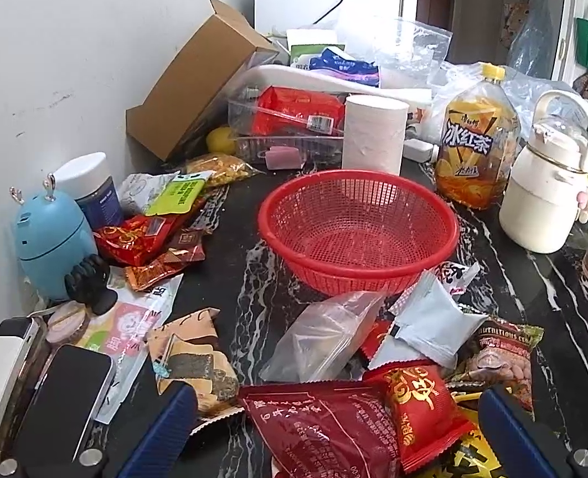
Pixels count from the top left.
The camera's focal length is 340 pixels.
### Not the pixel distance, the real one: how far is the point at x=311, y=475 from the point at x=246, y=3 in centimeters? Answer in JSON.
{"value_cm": 131.9}

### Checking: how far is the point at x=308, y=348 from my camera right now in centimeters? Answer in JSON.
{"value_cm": 20.4}

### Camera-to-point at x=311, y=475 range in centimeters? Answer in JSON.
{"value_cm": 13.9}

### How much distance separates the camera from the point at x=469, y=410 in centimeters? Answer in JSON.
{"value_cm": 16.2}

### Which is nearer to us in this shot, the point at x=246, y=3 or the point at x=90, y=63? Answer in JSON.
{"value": "point at x=90, y=63"}

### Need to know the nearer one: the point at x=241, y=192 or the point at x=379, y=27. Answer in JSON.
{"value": "point at x=241, y=192"}

